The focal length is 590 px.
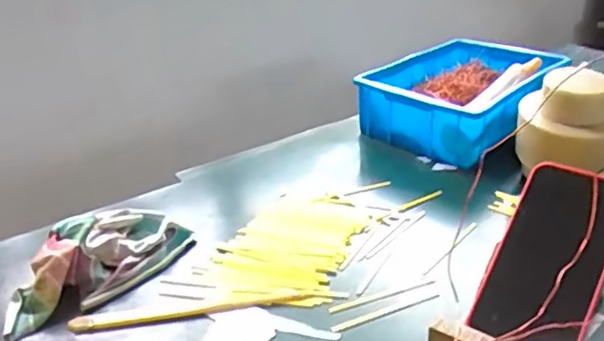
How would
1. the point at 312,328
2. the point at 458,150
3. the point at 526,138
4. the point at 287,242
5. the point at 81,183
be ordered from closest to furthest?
the point at 312,328
the point at 287,242
the point at 526,138
the point at 458,150
the point at 81,183

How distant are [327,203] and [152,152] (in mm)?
950

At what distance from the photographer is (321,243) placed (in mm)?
604

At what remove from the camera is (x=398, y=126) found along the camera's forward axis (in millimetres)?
821

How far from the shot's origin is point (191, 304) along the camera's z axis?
0.536m

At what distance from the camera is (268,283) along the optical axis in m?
0.551

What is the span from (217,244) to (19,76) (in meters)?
0.745

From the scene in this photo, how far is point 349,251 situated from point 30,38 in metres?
0.779

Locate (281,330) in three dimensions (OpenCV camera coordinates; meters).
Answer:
(-0.018, 0.137, 0.504)

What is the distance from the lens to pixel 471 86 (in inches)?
34.62

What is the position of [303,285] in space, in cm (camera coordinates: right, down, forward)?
(0.2, 10.7, 55.0)

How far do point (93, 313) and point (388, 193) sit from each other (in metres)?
0.357

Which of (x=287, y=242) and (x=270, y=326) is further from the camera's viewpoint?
(x=287, y=242)

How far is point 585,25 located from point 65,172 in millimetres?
1551

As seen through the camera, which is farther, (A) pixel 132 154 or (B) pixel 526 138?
(A) pixel 132 154

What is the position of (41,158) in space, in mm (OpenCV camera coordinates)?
(-585, -26, 1319)

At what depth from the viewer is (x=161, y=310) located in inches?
20.91

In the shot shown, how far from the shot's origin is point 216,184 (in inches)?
30.24

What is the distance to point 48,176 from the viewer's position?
1349 mm

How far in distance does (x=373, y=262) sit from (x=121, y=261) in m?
0.248

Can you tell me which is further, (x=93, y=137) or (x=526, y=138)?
(x=93, y=137)

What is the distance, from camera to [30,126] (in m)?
1.241

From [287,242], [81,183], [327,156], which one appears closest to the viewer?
[287,242]
